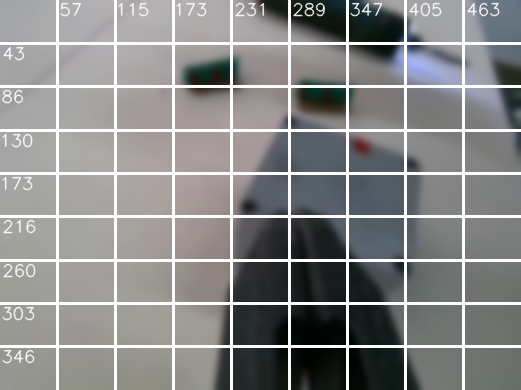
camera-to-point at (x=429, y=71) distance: 0.30 metres
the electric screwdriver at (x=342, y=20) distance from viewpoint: 0.29 metres
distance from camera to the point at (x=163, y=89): 0.24 metres
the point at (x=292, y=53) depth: 0.29 metres
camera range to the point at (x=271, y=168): 0.15 metres
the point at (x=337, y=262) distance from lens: 0.07 metres
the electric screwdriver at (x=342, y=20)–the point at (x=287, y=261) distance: 0.29 metres
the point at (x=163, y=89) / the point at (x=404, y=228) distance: 0.19 metres
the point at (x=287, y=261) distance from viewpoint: 0.07 metres
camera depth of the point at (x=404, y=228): 0.14 metres
